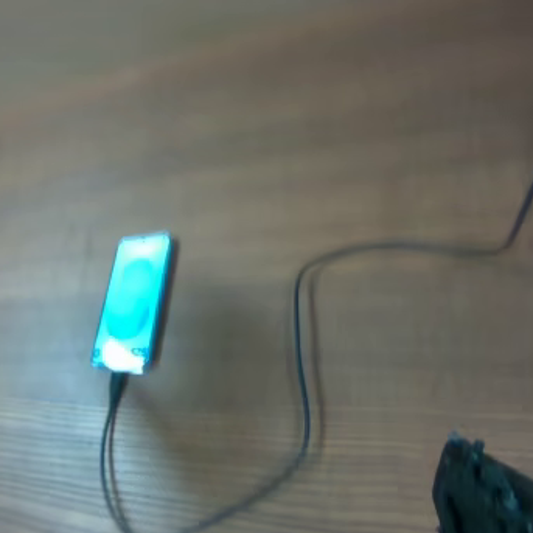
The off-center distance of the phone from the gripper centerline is 66 millimetres to the left.
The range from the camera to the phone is 511 millimetres.
